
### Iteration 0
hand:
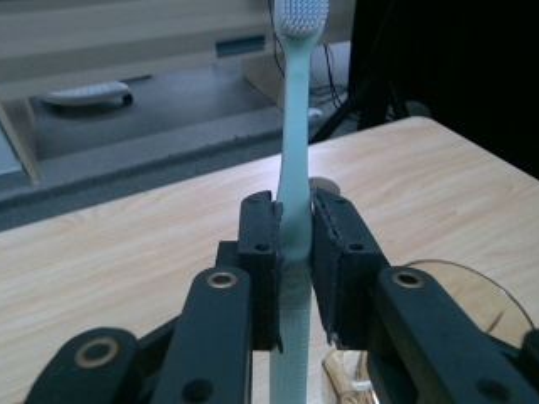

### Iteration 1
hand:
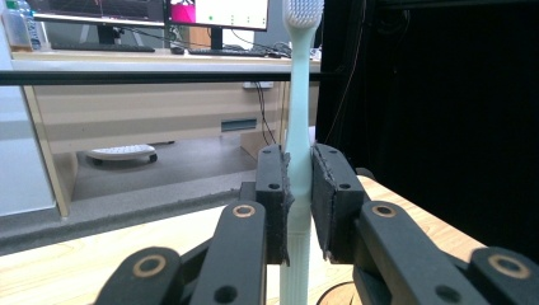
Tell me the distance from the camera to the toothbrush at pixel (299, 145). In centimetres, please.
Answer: 9.6
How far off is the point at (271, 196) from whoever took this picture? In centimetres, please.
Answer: 7.8
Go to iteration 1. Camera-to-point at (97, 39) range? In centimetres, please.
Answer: 158.8
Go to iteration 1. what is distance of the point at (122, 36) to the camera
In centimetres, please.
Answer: 163.2
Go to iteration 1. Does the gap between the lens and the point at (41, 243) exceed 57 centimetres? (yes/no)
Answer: Yes.
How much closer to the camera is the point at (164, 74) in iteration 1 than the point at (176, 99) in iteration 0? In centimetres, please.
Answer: 89.8
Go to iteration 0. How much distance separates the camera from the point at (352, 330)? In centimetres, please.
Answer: 8.2
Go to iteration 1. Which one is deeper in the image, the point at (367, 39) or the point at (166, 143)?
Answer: point at (166, 143)
